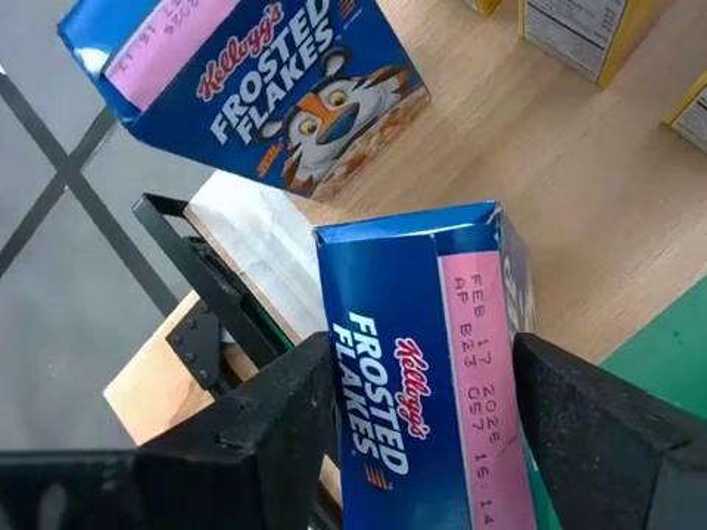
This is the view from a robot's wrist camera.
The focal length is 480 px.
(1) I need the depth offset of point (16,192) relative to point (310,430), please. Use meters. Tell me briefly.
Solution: Roughly 1.59 metres.
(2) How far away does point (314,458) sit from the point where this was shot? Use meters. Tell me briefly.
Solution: The depth is 0.08 metres.
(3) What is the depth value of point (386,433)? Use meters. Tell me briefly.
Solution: Close to 0.09 metres.
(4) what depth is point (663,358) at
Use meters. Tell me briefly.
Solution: Around 0.30 metres.
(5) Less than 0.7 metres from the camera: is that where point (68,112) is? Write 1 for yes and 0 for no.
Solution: 0
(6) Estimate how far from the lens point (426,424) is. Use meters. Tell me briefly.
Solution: Around 0.09 metres.
